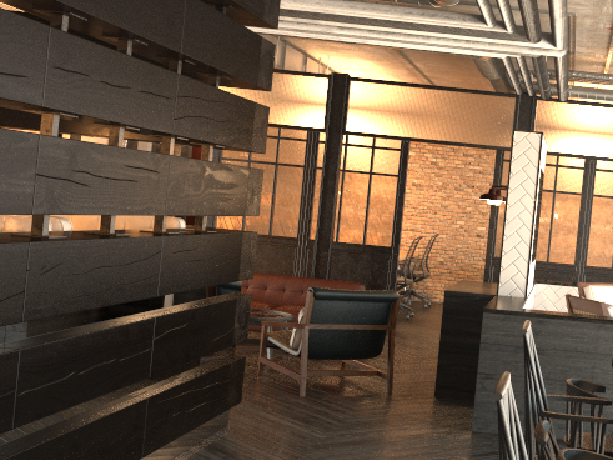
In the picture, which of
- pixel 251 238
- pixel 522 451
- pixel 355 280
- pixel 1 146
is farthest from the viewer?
pixel 355 280

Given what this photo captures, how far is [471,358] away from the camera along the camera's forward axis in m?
8.03

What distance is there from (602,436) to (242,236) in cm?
312

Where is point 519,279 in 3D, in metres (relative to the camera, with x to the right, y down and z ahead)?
(1.61, 0.38, 7.93)

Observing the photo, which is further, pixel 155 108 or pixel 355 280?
pixel 355 280

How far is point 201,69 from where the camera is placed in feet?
19.5

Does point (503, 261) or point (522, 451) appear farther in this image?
point (503, 261)

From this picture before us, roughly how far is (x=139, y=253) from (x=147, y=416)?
2.77ft

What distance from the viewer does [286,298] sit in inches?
423

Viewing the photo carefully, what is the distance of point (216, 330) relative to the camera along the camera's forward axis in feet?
20.5

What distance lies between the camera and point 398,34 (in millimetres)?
8038

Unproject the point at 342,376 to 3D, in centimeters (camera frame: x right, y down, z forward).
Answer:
(31, 120, 880)

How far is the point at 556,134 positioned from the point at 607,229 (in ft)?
5.17

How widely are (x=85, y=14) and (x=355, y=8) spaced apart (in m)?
3.13

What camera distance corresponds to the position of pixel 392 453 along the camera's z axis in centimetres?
622

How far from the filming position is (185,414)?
232 inches

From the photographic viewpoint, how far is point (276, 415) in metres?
7.16

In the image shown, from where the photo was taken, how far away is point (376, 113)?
1126 cm

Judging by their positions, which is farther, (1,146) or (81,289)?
(81,289)

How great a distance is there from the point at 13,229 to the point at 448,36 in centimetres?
375

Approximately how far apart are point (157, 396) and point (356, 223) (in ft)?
23.2

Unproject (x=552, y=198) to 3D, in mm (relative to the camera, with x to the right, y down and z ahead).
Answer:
(2782, -374, 11836)

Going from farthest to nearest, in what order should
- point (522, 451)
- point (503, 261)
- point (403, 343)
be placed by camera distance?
point (403, 343) > point (503, 261) > point (522, 451)
